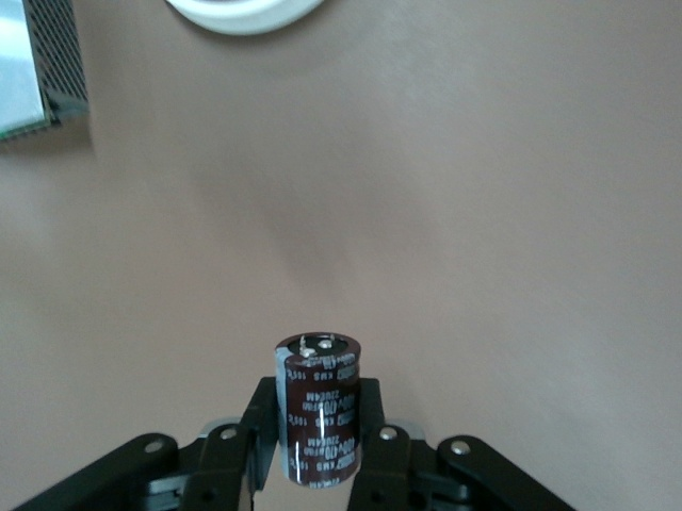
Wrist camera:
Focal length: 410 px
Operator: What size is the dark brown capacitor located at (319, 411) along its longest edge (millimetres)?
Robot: Approximately 52 millimetres.
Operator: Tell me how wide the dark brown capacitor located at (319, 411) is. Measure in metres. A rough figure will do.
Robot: Approximately 0.03 metres.
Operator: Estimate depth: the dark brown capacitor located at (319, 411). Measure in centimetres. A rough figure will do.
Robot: Approximately 13 centimetres.
